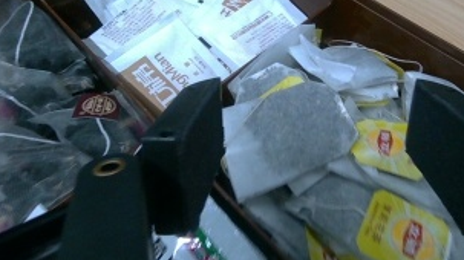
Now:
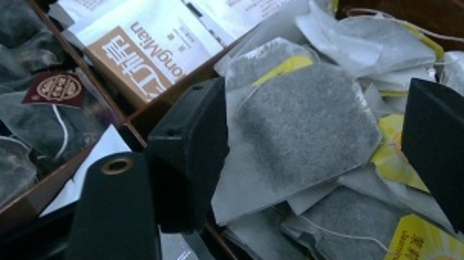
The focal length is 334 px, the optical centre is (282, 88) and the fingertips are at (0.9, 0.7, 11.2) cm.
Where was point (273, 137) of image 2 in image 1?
[277, 135]
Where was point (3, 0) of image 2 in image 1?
[49, 37]
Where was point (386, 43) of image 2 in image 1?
[359, 66]
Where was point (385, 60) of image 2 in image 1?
[358, 78]
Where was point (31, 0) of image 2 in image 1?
[74, 36]
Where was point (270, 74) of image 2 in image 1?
[272, 90]
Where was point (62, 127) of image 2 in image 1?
[104, 136]
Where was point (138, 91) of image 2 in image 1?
[162, 107]
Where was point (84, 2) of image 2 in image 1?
[113, 37]
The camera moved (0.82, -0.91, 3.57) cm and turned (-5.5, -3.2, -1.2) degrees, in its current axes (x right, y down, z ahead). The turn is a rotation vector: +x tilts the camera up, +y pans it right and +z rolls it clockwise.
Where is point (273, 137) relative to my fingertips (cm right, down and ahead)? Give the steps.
In image 1: (277, 135)
Lens distortion: small
With the camera's turn undone = (277, 135) rotated by (5.5, 3.2, 1.2) degrees = (295, 103)
Shift in y = 103 - 137 = -34 px
Pixels from centre = 103 - 88 = 15 px
Depth = (focal length × move down - pixels from centre × move ahead) / shift = (334 × (-0.91) - 15 × 3.57) / (-34) = (-303.94 - 53.55) / (-34) = -357.49 / (-34) = 10.5 cm
Right of the camera = (x - centre x) × depth / focal length = (273 - 282) × 10.5 / 334 = -0.3 cm
Down from the camera = (y - centre y) × depth / focal length = (137 - 88) × 10.5 / 334 = 1.5 cm
From the fingertips = (right, down, depth) - fingertips = (-0.3, 1.5, 10.5) - (0.9, 0.7, 11.2) = (-1.2, 0.8, -0.7) cm
If I closed now, would that point be between the fingertips? yes
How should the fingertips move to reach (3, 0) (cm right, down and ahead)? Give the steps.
In image 1: (49, 37)
Lens distortion: small
With the camera's turn undone = (49, 37) rotated by (5.5, 3.2, 1.2) degrees = (73, 1)
Shift in x = 73 - 3 = 70 px
Pixels from centre = 73 - 282 = -209 px
Depth = (focal length × move right - pixels from centre × move ahead) / shift = (334 × 0.82 - (-209) × 3.57) / 70 = (273.88 - (-746.13)) / 70 = 1020.01 / 70 = 14.6 cm
Right of the camera = (x - centre x) × depth / focal length = (3 - 282) × 14.6 / 334 = -12.2 cm
Down from the camera = (y - centre y) × depth / focal length = (0 - 88) × 14.6 / 334 = -3.8 cm
From the fingertips = (right, down, depth) - fingertips = (-12.2, -3.8, 14.6) - (0.9, 0.7, 11.2) = (-13.1, -4.5, 3.4) cm
If I closed now, would that point be between the fingertips? no
